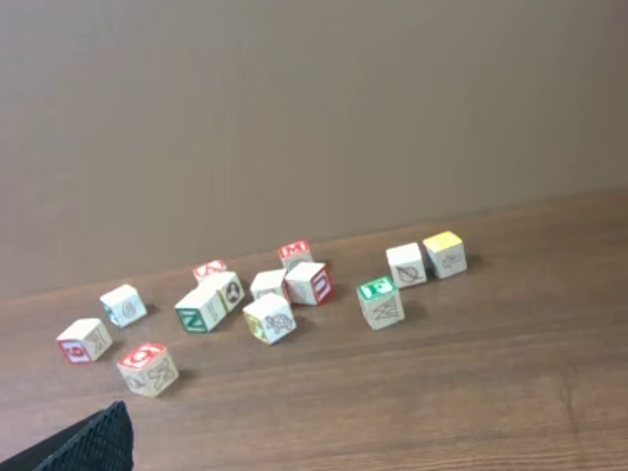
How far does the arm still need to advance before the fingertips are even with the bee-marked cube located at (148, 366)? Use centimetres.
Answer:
Roughly 27.7 cm.
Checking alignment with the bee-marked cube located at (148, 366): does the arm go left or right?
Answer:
Left.
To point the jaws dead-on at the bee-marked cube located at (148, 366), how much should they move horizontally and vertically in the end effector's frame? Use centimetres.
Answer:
Left by 19.8 cm, down by 20.1 cm.
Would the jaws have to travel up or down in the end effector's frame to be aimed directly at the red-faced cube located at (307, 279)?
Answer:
Down.
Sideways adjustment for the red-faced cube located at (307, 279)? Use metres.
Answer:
Left by 0.083 m.
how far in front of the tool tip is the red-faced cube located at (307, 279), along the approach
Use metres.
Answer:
Roughly 0.372 m.
